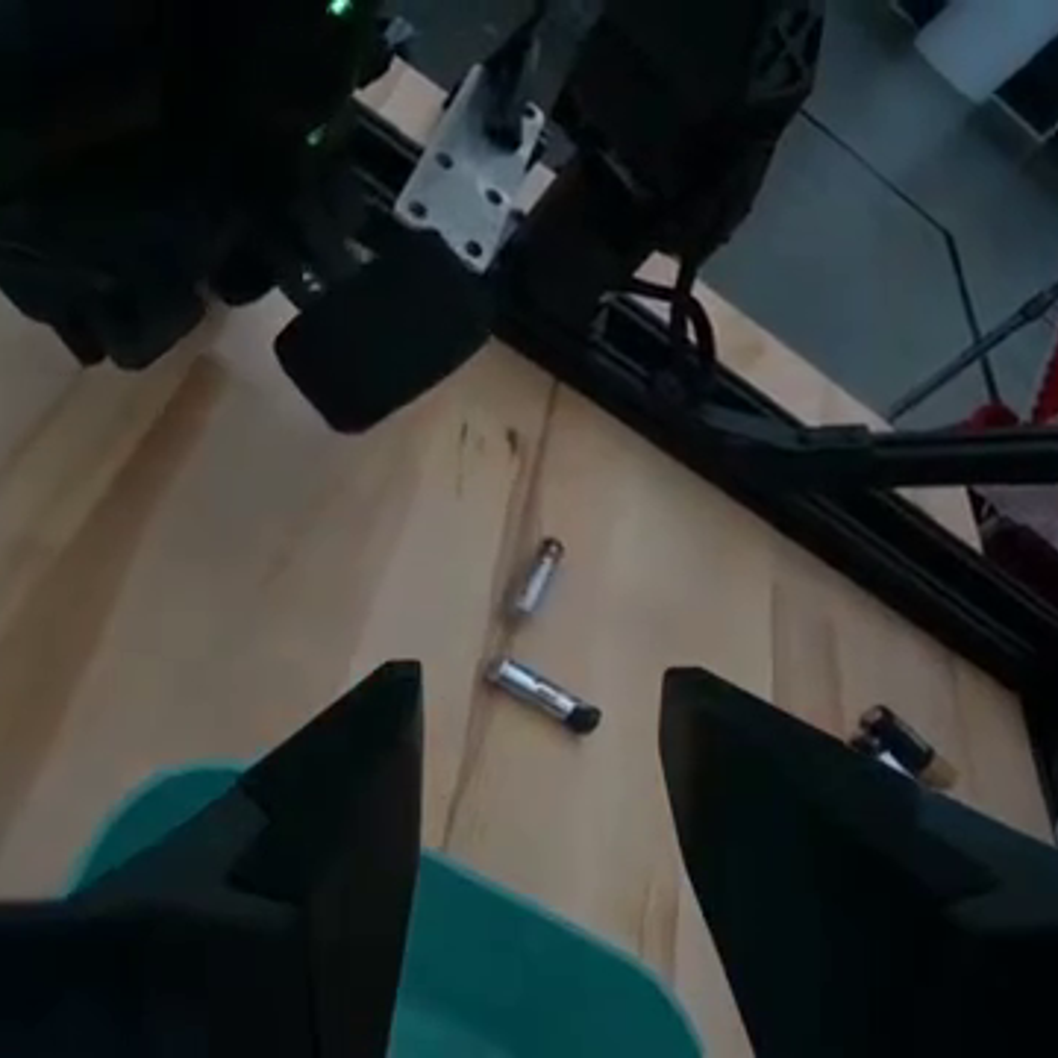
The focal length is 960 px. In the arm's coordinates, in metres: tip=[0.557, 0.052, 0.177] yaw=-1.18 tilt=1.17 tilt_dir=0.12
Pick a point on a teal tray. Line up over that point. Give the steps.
Teal tray: pixel (518, 985)
Where the gripper would land: (108, 1047)
Gap right in the image ≈ 0.093 m
Gap up in the image ≈ 0.021 m
Image right, in the arm's axes = (cos(yaw), sin(yaw)) = (cos(-1.18), sin(-1.18)) = (0.381, -0.925)
Image up, in the arm's axes = (-sin(yaw), cos(yaw)) = (0.925, 0.381)
Move = gap right × image right + gap up × image up = 0.093 × (0.381, -0.925) + 0.021 × (0.925, 0.381) = (0.055, -0.078) m
Goal = tip + move = (0.557, 0.052) + (0.055, -0.078) = (0.612, -0.026) m
Length of the move = √(0.055² + (-0.078)²) = 0.095 m
Lined up before moving (within 0.02 m)? 0.095 ≥ 0.02, so no
